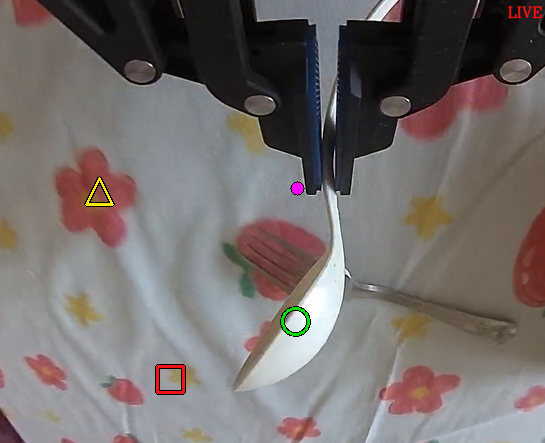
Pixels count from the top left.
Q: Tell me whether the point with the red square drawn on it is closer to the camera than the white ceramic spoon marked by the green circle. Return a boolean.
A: false
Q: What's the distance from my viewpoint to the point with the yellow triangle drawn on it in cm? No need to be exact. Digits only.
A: 19
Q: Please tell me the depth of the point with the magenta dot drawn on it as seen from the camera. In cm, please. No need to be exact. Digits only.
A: 18
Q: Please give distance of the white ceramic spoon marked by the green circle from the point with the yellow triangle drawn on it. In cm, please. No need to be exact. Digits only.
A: 13
